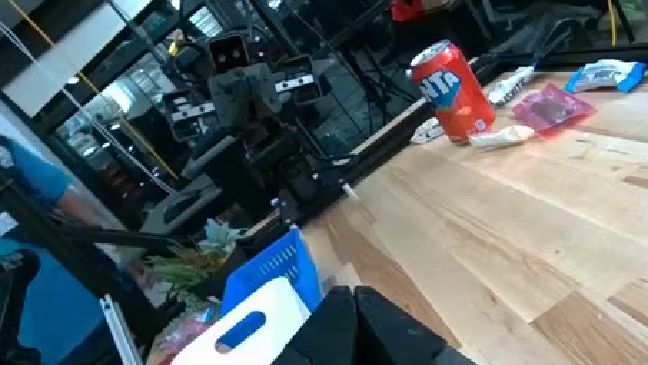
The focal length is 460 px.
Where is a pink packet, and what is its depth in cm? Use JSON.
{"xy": [548, 106], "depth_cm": 52.6}
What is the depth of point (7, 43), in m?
3.306
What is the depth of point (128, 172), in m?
3.665
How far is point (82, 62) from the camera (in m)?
3.476
